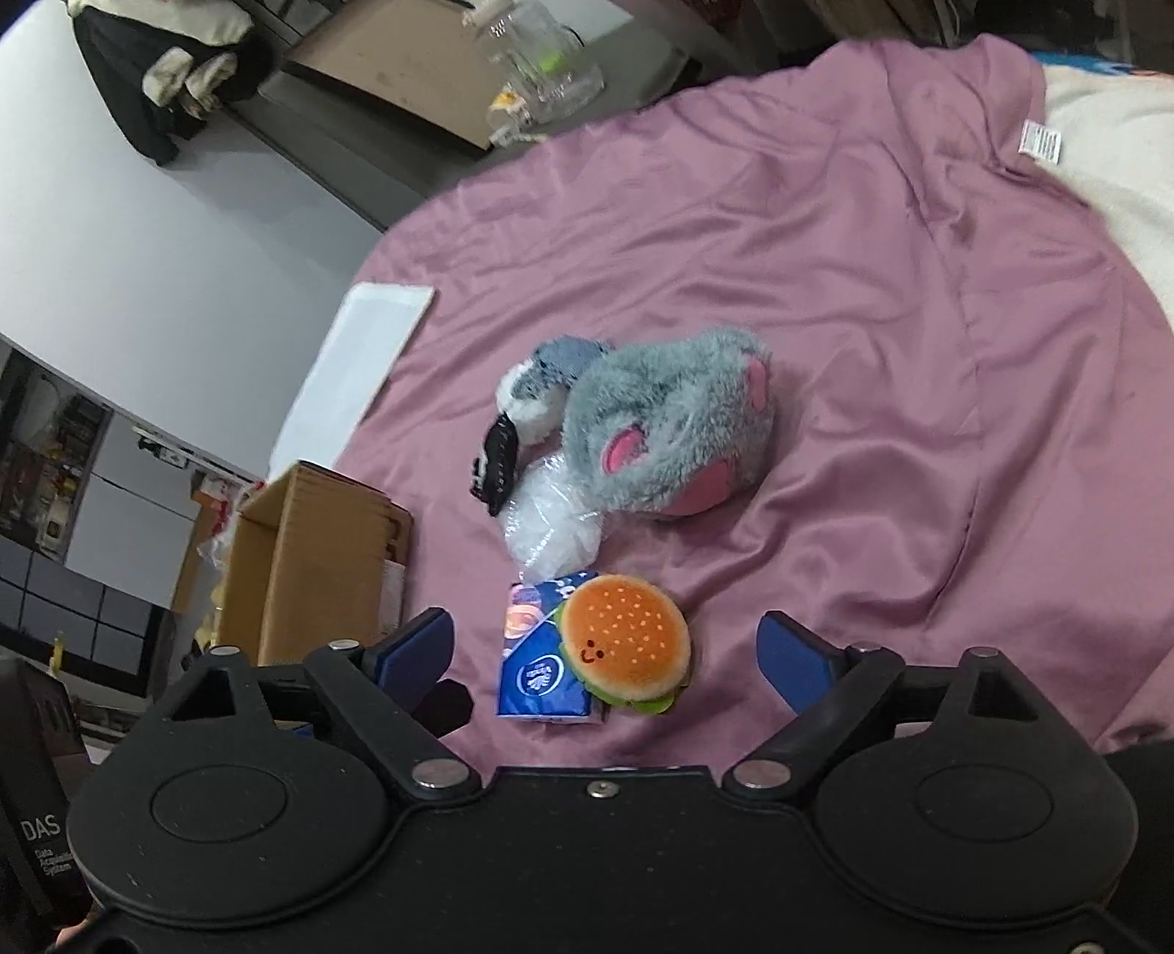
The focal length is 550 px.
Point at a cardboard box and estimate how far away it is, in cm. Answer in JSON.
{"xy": [315, 538], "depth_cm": 31.3}
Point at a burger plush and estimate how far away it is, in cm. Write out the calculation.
Position in the image: (625, 637)
Opposite edges: (558, 625), (689, 657)
Span in the image = √((689 - 558)² + (657 - 625)²) = 135 px
Real span ≈ 5.6 cm
Depth = focal length · real span / span in the image = 550 · 5.6 / 135 = 22.8 cm
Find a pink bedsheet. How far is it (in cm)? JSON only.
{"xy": [972, 478], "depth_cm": 16.8}
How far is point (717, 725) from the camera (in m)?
0.210
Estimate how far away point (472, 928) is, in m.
0.035
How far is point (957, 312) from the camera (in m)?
0.203
